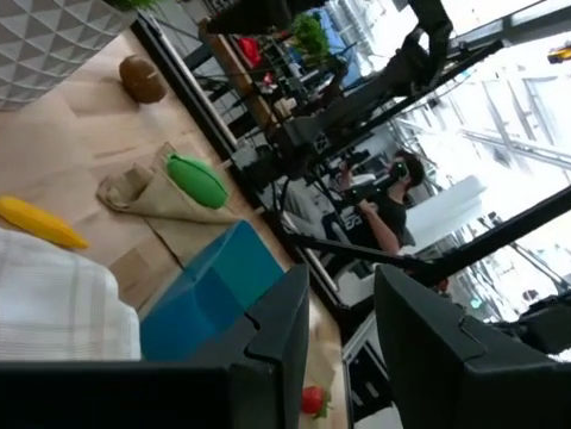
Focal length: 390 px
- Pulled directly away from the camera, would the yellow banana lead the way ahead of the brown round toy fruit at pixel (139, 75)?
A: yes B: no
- B
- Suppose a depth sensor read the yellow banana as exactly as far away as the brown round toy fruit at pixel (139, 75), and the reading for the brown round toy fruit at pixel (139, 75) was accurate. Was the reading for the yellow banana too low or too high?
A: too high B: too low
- A
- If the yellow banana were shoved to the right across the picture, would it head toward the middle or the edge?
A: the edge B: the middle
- B
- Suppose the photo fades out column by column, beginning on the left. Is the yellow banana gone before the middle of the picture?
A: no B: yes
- B
